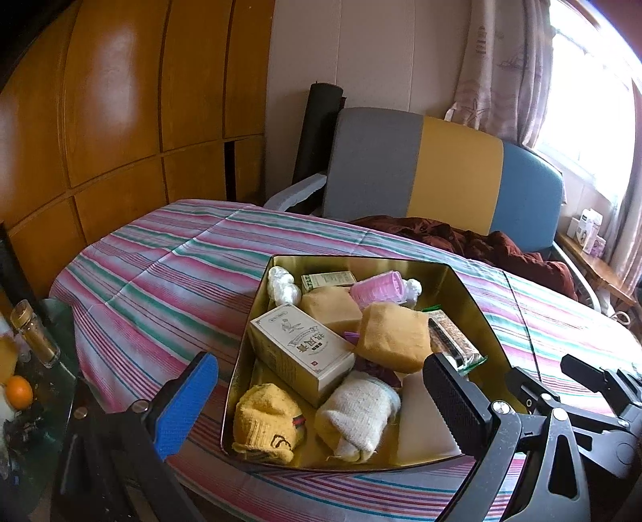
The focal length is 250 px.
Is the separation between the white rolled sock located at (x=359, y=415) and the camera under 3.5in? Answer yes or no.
No.
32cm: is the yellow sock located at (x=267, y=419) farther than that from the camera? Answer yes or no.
No.
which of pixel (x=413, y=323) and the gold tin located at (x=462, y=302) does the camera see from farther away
gold tin located at (x=462, y=302)
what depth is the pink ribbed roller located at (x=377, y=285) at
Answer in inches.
11.6
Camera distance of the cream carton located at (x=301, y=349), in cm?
21.0
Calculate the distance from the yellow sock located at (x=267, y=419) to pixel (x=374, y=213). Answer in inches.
39.0
